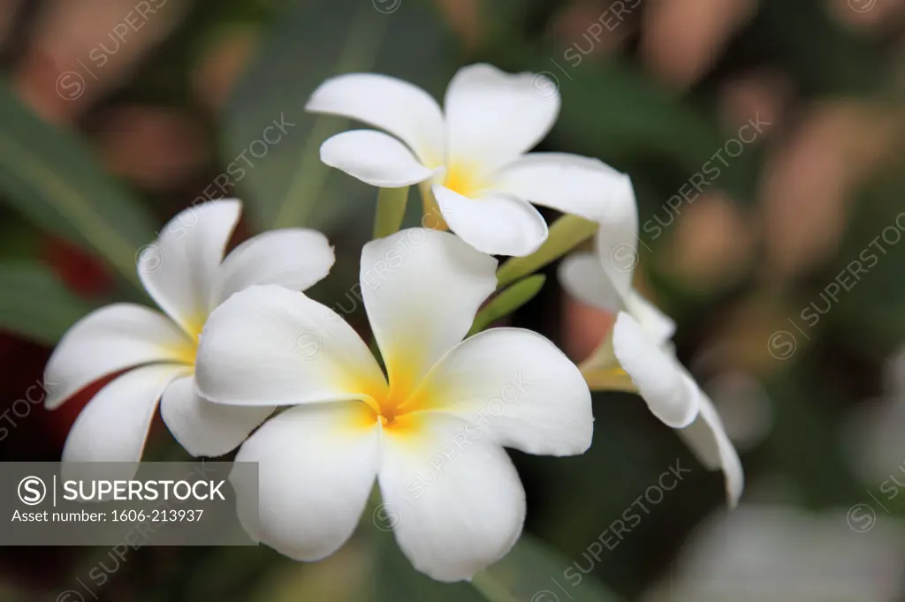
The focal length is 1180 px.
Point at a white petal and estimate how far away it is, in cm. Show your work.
Pixel: (283, 351)
Opposite edges: (201, 342), (378, 366)
Span in pixels = sqrt((378 - 201)^2 + (366 - 342)^2) = 179 px
True span ≈ 3.1 cm
Depth = focal length * true span / span in pixels = 1180 * 3.1 / 179 = 20.4 cm
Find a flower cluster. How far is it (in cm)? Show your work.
Pixel: (415, 320)
Opposite edges: (51, 407), (627, 271)
Span in pixels = sqrt((627 - 51)^2 + (407 - 271)^2) = 592 px
True span ≈ 10.9 cm
Depth = focal length * true span / span in pixels = 1180 * 10.9 / 592 = 21.7 cm
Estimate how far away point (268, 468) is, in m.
0.199
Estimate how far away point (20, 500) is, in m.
0.248
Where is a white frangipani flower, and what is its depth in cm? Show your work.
Pixel: (396, 410)
Opposite edges: (197, 375), (589, 440)
Span in pixels = sqrt((589 - 197)^2 + (440 - 375)^2) = 397 px
True span ≈ 7.0 cm
Depth = focal length * true span / span in pixels = 1180 * 7.0 / 397 = 20.8 cm
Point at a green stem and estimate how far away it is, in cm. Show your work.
Pixel: (549, 250)
Opposite edges: (497, 283), (590, 221)
Span in pixels = sqrt((590 - 497)^2 + (283 - 221)^2) = 112 px
True span ≈ 2.4 cm
Depth = focal length * true span / span in pixels = 1180 * 2.4 / 112 = 25.3 cm
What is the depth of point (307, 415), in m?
0.208
